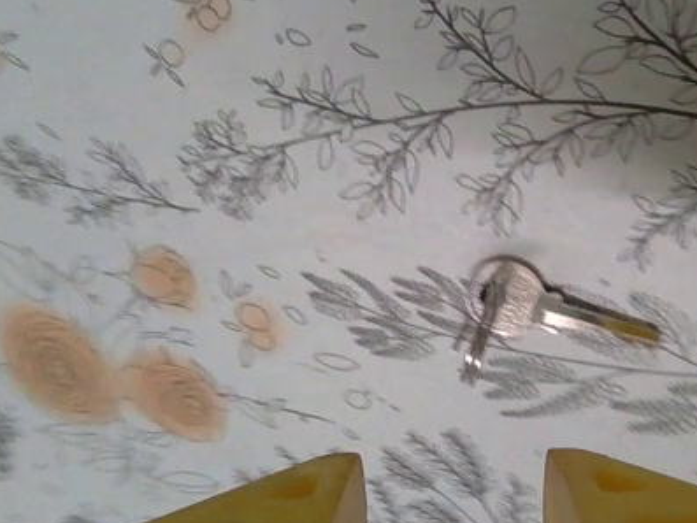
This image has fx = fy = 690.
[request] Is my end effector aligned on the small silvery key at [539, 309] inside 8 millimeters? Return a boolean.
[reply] false
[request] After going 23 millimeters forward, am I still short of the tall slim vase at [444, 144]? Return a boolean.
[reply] I can't answer that: there isn't a tall slim vase in the photo.
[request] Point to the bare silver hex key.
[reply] This image doesn't seem to have a bare silver hex key in it.
